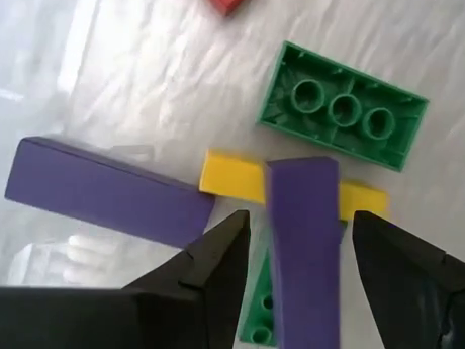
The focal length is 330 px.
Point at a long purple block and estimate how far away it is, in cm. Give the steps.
Location: (67, 181)
Opposite edges: (13, 164), (207, 221)
Size in the image = sqrt((207 - 13)^2 + (221 - 164)^2) = 202 px
True size: about 7.3 cm
Distance from the camera = focal length * true size / size in the image = 330 * 7.3 / 202 = 11.9 cm
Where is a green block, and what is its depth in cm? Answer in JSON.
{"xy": [332, 105], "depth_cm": 12.5}
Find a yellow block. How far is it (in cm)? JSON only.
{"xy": [233, 172], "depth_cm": 12.8}
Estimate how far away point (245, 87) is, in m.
0.145
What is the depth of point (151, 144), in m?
0.142
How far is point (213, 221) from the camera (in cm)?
14.9
